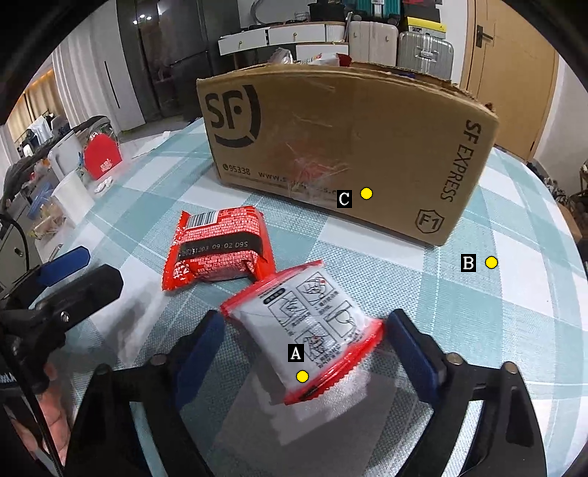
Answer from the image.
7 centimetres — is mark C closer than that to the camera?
No
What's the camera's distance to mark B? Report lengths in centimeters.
15.2
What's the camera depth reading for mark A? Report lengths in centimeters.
10.1
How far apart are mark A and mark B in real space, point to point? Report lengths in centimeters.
18.5
